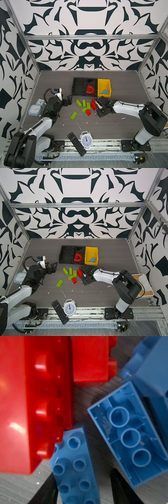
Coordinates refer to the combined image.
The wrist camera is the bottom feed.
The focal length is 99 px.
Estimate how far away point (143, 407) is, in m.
0.06
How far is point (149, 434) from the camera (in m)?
0.07
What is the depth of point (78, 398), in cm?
8.6
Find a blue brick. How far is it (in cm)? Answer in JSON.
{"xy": [73, 460], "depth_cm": 7.5}
